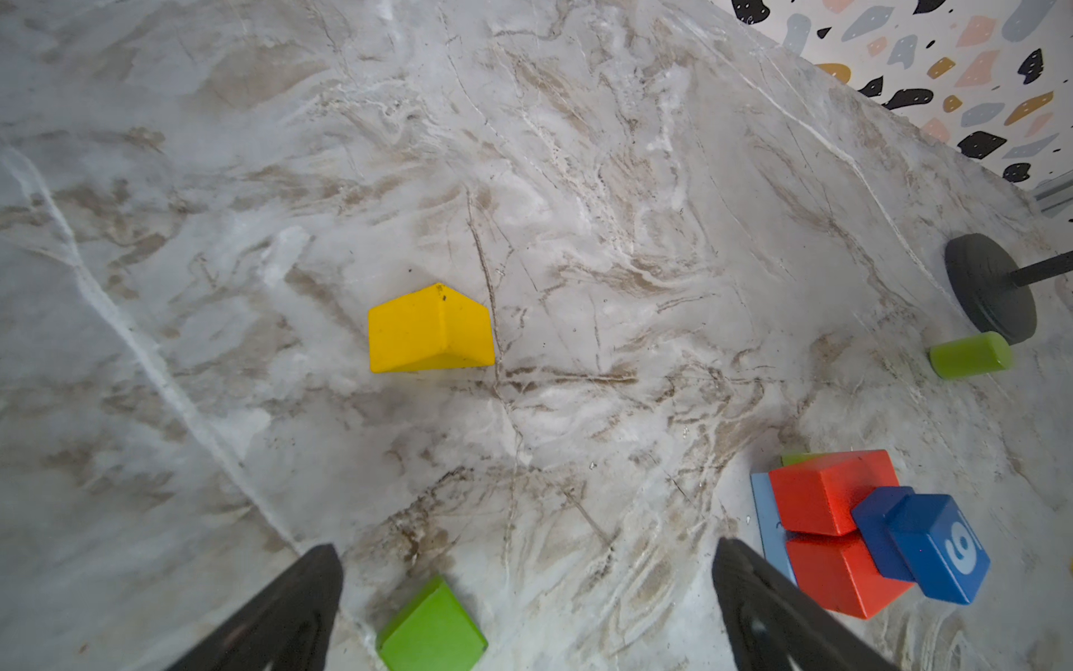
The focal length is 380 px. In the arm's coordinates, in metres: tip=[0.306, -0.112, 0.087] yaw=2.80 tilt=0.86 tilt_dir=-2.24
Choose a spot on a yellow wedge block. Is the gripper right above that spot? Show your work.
Yellow wedge block: at (430, 330)
Going straight down, the gripper lands at: (463, 539)
Error right in the image: about -0.024 m
Error up in the image: about 0.079 m
Image right, in the arm's axes = (cos(yaw), sin(yaw)) = (cos(2.80), sin(2.80)) = (-0.942, 0.335)
Image up, in the arm's axes = (-sin(yaw), cos(yaw)) = (-0.335, -0.942)
Move = error right * image right + error up * image up = -0.024 * (-0.942, 0.335) + 0.079 * (-0.335, -0.942) = (-0.004, -0.082) m
Target = tip + move = (0.306, -0.112) + (-0.004, -0.082) = (0.302, -0.194) m
Length of the move = sqrt((-0.004)^2 + (-0.082)^2) = 0.082 m
Lined up (within 0.02 m)? 0.082 >= 0.02, so no
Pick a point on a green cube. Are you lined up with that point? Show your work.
Green cube: at (432, 631)
Going straight down, the gripper lands at: (463, 539)
Error right in the image: about -0.014 m
Error up in the image: about -0.027 m
Image right, in the arm's axes = (cos(yaw), sin(yaw)) = (cos(2.80), sin(2.80)) = (-0.942, 0.335)
Image up, in the arm's axes = (-sin(yaw), cos(yaw)) = (-0.335, -0.942)
Move = error right * image right + error up * image up = -0.014 * (-0.942, 0.335) + (-0.027) * (-0.335, -0.942) = (0.022, 0.021) m
Target = tip + move = (0.306, -0.112) + (0.022, 0.021) = (0.328, -0.091) m
Length of the move = sqrt(0.022^2 + 0.021^2) = 0.030 m
Lined up (within 0.02 m)? 0.030 >= 0.02, so no
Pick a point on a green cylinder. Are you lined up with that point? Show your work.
Green cylinder: at (969, 354)
Going straight down, the gripper lands at: (463, 539)
Error right in the image: about 0.403 m
Error up in the image: about 0.115 m
Image right, in the arm's axes = (cos(yaw), sin(yaw)) = (cos(2.80), sin(2.80)) = (-0.942, 0.335)
Image up, in the arm's axes = (-sin(yaw), cos(yaw)) = (-0.335, -0.942)
Move = error right * image right + error up * image up = 0.403 * (-0.942, 0.335) + 0.115 * (-0.335, -0.942) = (-0.418, 0.027) m
Target = tip + move = (0.306, -0.112) + (-0.418, 0.027) = (-0.112, -0.085) m
Length of the move = sqrt((-0.418)^2 + 0.027^2) = 0.419 m
Lined up (within 0.02 m)? 0.419 >= 0.02, so no
